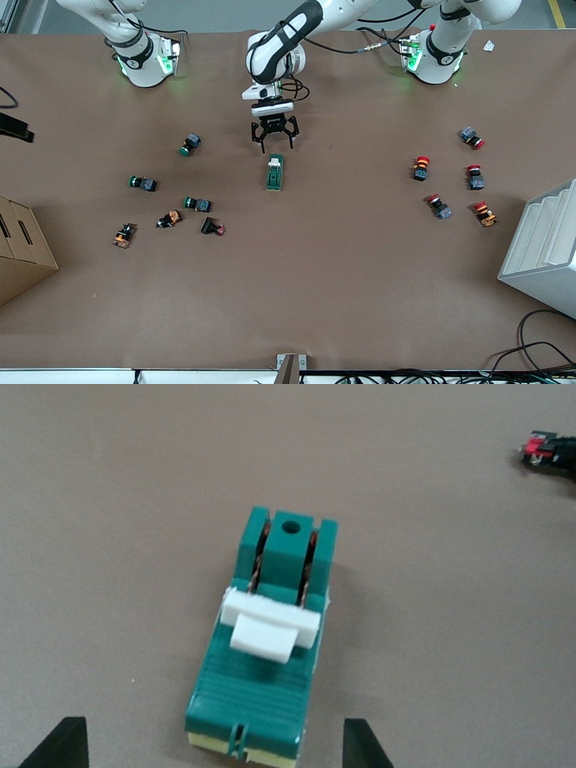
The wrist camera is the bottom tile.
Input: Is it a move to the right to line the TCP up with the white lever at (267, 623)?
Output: Yes.
